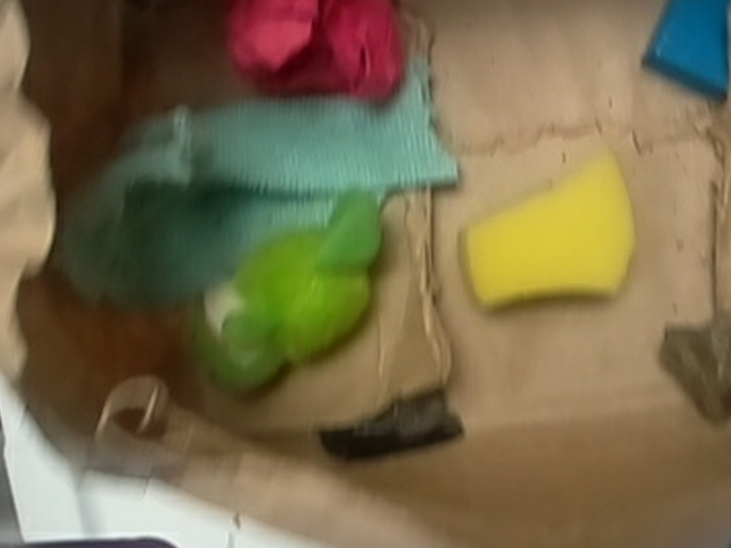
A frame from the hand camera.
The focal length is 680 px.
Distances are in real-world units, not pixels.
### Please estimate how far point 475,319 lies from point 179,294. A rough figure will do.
106 mm

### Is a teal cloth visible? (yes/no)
Yes

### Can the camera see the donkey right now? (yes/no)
No

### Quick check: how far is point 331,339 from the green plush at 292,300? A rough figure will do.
19 mm

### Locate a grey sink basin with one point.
No grey sink basin in this image

